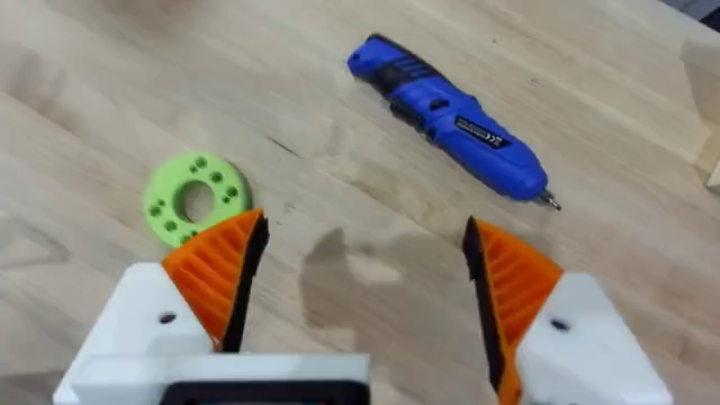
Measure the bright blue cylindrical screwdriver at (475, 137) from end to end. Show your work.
True size ≈ 22.8 cm
Opposite edges: (359, 47), (556, 200)
Size in pixels = sqrt((556 - 359)^2 + (200 - 47)^2) = 249 px
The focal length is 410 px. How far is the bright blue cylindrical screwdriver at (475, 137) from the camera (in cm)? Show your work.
Depth = focal length * true size / size in pixels = 410 * 22.8 / 249 = 37.5 cm
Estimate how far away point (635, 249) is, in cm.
38.0
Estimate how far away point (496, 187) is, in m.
0.361
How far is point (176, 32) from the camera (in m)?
0.396
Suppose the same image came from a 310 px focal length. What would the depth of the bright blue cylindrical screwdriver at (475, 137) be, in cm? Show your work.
Depth = focal length * true size / size in pixels = 310 * 22.8 / 249 = 28.4 cm
